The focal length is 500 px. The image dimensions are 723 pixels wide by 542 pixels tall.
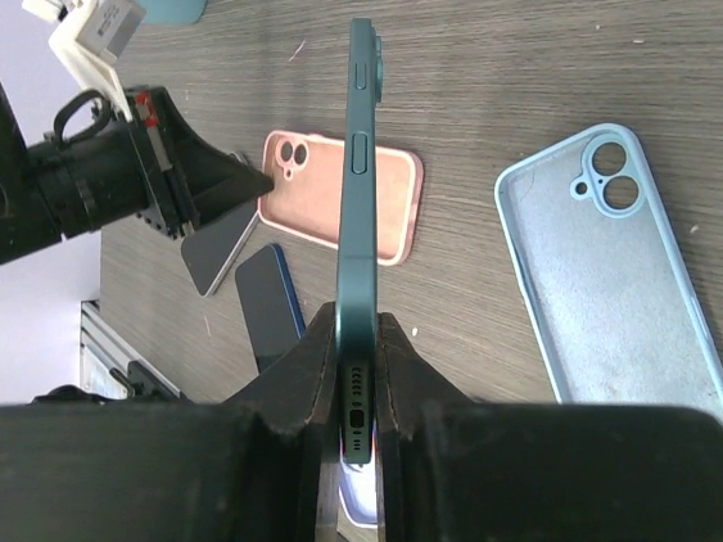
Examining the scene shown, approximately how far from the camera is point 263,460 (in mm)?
46

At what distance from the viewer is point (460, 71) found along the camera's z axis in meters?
0.294

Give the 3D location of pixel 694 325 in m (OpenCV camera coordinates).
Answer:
(0.148, 0.024, 0.220)

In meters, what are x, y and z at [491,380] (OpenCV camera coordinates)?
(0.077, 0.065, 0.300)

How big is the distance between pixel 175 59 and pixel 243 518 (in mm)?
585

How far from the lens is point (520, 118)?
27.1 cm

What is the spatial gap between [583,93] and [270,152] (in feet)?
0.839

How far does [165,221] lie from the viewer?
0.329 meters

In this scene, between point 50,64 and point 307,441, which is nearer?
point 307,441

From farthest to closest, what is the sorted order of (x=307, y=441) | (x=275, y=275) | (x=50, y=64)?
1. (x=50, y=64)
2. (x=275, y=275)
3. (x=307, y=441)

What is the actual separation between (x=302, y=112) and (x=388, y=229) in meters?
0.132

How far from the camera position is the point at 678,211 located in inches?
8.78

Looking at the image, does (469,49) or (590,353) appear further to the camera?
(469,49)

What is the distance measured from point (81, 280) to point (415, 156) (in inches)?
27.59

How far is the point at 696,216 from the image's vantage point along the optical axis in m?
0.218

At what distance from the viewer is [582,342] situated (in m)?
0.256

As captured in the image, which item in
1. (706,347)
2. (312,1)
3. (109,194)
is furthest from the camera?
(312,1)

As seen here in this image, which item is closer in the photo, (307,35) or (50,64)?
(307,35)

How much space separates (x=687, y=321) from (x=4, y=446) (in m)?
0.257

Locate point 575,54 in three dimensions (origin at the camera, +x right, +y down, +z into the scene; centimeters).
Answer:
(10.8, -10.9, 24.7)

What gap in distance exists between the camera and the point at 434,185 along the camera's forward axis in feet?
1.035

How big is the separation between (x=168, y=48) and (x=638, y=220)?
512 millimetres

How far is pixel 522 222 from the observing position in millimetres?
274
